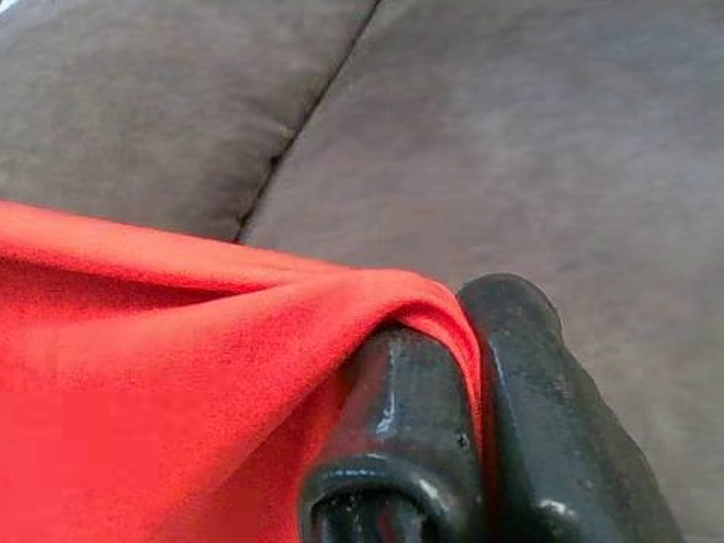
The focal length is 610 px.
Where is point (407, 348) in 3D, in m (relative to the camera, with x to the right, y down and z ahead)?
(0.005, 0.009, 0.068)

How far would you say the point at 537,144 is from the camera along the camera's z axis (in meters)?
0.405

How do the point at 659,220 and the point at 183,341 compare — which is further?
the point at 659,220

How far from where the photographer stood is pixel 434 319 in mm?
73

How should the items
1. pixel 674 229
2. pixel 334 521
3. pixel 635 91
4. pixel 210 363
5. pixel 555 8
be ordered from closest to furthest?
pixel 334 521, pixel 210 363, pixel 674 229, pixel 635 91, pixel 555 8

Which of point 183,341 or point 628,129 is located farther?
point 628,129

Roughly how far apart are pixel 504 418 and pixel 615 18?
500 millimetres

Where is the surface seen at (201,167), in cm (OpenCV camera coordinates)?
(-11.0, -7.1, 41.7)

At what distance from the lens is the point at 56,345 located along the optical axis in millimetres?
121

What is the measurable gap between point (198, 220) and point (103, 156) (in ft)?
0.233

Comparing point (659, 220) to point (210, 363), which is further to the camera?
point (659, 220)

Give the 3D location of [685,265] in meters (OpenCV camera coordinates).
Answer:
(0.176, -0.003, 0.334)

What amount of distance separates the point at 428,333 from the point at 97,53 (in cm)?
42.8

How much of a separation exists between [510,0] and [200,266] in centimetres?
53.0

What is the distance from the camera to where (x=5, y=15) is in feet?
1.520

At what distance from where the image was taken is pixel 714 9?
45.7 centimetres

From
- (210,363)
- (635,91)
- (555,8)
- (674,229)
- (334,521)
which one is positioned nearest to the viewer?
(334,521)

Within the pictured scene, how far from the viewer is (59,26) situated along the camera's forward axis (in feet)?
1.428

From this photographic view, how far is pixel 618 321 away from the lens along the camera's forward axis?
0.332 meters

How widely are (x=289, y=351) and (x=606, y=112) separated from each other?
0.390m

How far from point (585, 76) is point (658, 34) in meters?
0.071

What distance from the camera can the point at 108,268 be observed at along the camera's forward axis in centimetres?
10.1

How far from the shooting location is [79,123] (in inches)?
15.27
